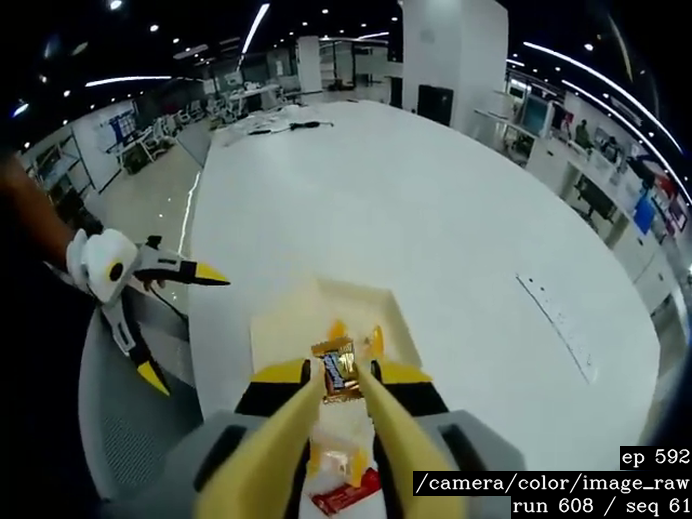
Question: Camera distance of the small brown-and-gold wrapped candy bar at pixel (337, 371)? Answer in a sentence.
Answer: The depth is 12.4 centimeters.

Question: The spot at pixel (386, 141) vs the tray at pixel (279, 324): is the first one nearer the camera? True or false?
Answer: False.

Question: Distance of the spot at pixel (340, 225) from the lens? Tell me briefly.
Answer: 45.1 centimeters, roughly.

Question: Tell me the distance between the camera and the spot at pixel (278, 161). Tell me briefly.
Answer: Looks like 67.8 centimeters.

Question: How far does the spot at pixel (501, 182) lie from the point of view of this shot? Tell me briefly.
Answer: 58.7 centimeters or so.

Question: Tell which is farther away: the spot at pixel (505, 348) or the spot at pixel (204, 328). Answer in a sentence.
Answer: The farther one is the spot at pixel (204, 328).

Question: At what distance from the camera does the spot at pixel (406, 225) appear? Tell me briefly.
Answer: Somewhere near 44.6 centimeters.

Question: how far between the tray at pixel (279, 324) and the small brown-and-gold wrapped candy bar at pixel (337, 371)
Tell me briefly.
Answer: Estimated: 20.3 centimeters.

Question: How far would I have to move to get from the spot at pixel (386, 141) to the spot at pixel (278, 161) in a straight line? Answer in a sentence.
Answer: It comes to 41.3 centimeters.

